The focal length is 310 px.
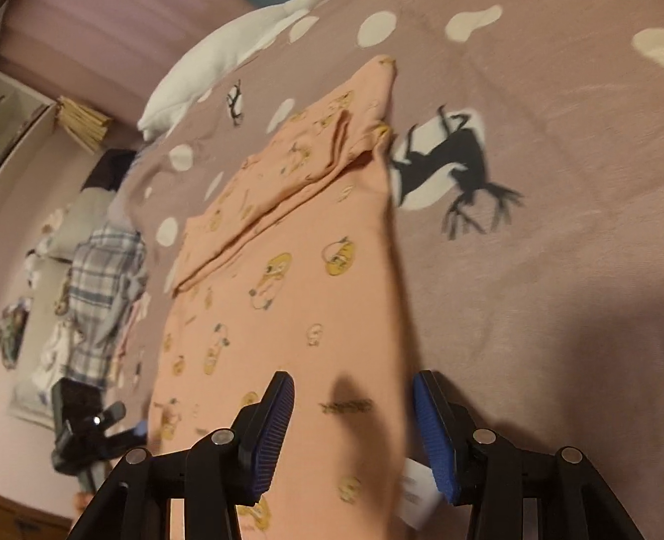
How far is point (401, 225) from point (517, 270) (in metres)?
0.059

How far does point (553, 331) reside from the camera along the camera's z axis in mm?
69

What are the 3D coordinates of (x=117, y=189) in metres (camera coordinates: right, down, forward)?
(-1.017, -0.407, 1.162)

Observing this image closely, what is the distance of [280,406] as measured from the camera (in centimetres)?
9.4

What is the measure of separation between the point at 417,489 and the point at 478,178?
0.388 ft

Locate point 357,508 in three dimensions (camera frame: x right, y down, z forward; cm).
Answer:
(0.8, 8.4, 8.5)

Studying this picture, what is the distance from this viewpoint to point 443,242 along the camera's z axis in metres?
0.111

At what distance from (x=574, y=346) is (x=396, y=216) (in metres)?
0.095

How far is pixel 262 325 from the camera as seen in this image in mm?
181

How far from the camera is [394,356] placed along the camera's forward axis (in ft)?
0.339

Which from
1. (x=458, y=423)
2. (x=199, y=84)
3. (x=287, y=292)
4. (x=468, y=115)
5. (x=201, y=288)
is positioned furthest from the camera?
(x=199, y=84)

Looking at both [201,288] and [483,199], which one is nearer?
[483,199]

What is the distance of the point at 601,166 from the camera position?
7.3cm

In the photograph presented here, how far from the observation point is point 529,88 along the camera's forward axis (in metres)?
0.108

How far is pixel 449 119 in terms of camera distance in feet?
0.468

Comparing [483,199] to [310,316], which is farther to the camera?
[310,316]

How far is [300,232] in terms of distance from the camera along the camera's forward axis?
0.197 meters

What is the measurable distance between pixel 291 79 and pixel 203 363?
402 millimetres

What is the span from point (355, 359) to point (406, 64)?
0.787 feet

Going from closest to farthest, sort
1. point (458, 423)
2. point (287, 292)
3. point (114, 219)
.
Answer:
point (458, 423) < point (287, 292) < point (114, 219)

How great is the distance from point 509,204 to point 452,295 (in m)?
0.041

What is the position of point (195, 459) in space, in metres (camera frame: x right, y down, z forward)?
(-0.036, 0.047, 0.062)

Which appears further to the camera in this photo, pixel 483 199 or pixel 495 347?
pixel 483 199
